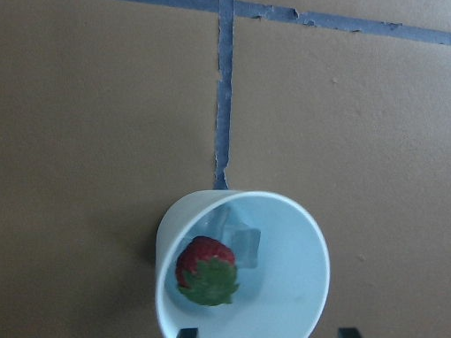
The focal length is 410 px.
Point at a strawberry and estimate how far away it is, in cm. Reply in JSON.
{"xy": [207, 271], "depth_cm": 22.5}
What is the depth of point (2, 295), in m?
0.215
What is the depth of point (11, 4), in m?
0.219
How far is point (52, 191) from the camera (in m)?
0.224
